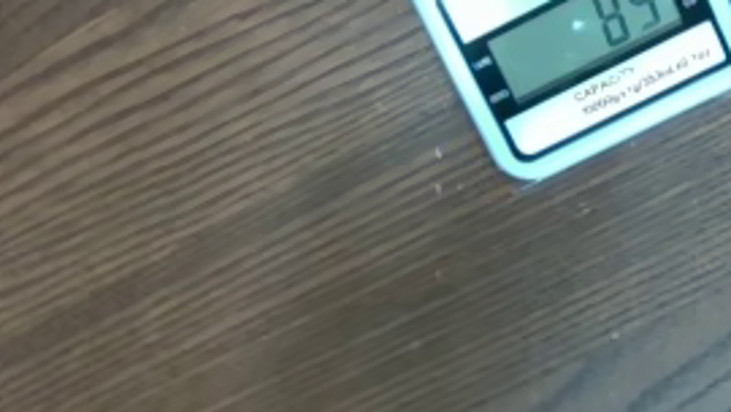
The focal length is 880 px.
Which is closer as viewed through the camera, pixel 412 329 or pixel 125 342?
pixel 412 329

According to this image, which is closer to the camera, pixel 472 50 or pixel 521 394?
pixel 472 50

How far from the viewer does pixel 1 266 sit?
31.3 cm

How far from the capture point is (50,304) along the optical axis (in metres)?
0.31

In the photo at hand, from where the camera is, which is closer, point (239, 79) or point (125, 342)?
point (239, 79)

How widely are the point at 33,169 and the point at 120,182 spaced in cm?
2.9

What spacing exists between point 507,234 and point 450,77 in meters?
0.05

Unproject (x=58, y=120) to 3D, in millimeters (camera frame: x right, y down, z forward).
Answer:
(-95, -27, 301)

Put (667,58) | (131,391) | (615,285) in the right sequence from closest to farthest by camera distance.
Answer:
(667,58) → (615,285) → (131,391)

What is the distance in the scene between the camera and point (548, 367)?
279mm

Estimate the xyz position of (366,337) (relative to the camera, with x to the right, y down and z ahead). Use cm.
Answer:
(0.1, 4.3, 29.1)

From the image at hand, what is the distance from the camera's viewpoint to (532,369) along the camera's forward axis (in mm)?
281

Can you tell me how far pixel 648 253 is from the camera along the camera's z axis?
0.27m

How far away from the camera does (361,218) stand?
28.4 centimetres

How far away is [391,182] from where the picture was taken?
28.1 cm

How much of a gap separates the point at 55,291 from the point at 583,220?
17.5 centimetres

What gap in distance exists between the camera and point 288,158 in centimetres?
28.6

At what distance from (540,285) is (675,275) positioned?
0.04 m

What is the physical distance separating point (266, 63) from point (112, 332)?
0.10 meters

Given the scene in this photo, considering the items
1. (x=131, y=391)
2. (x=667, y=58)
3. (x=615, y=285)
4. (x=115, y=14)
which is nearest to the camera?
(x=667, y=58)

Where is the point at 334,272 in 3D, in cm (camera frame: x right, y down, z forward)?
(-0.9, 2.1, 28.9)

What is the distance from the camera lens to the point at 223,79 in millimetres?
287

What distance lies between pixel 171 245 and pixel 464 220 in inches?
3.75
